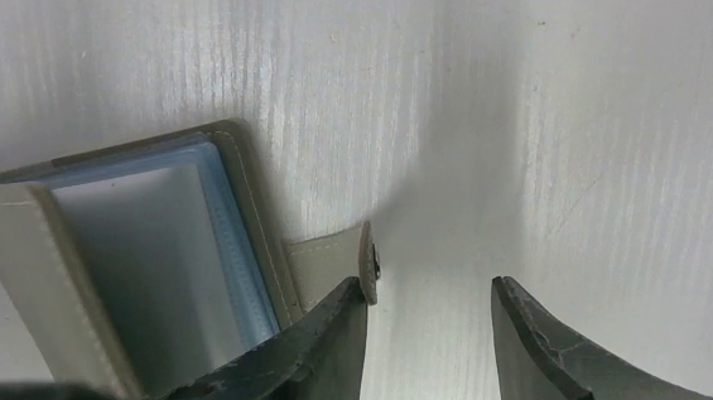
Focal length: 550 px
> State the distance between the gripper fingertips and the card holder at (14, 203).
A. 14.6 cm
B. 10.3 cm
B. 10.3 cm
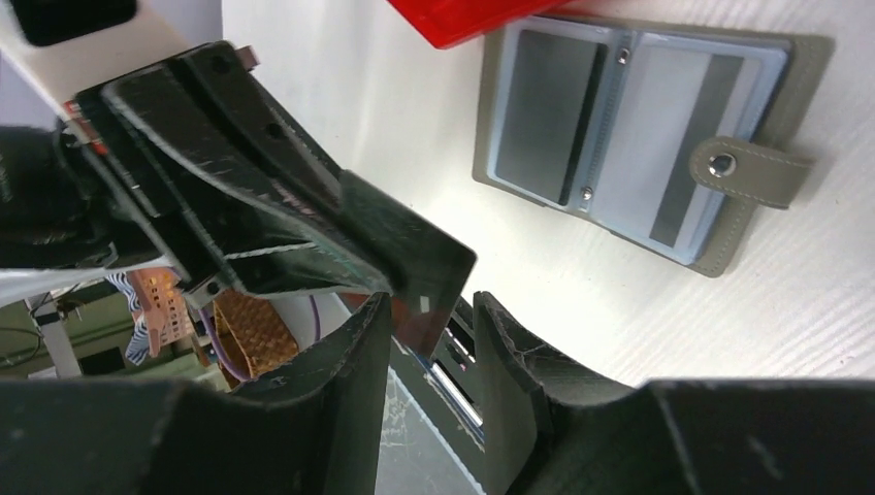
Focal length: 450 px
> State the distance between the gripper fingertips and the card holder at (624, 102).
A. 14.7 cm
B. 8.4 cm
A. 14.7 cm
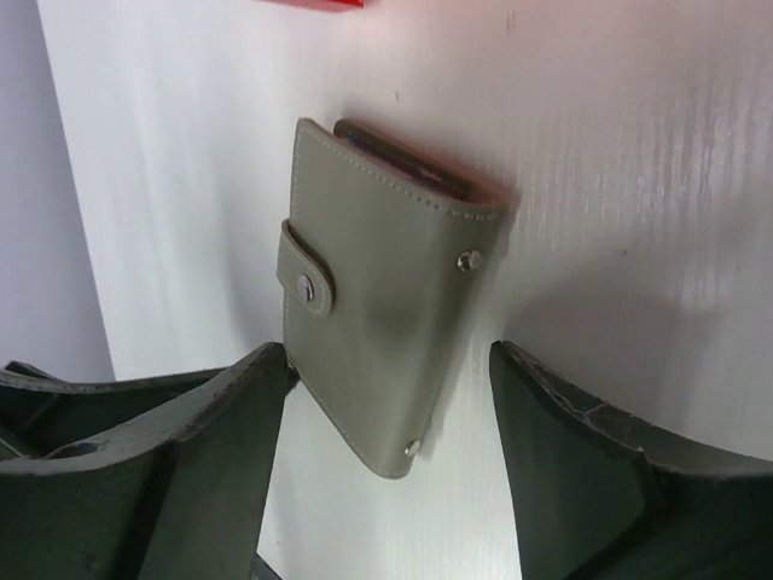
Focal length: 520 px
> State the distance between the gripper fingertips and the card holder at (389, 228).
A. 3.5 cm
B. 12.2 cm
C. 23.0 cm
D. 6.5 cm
A. 3.5 cm
